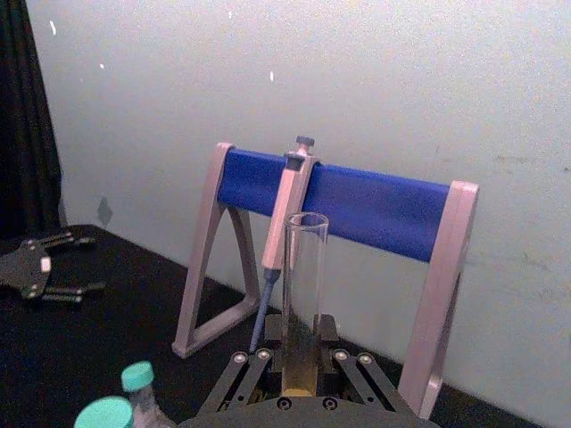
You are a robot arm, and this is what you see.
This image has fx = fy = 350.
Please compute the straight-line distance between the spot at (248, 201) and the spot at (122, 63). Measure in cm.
approx. 47.6 cm
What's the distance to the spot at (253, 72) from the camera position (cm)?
approx. 51.0 cm
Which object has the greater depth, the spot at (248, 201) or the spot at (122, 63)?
the spot at (122, 63)
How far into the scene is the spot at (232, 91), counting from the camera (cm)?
approx. 54.1 cm
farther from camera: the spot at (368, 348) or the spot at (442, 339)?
the spot at (368, 348)
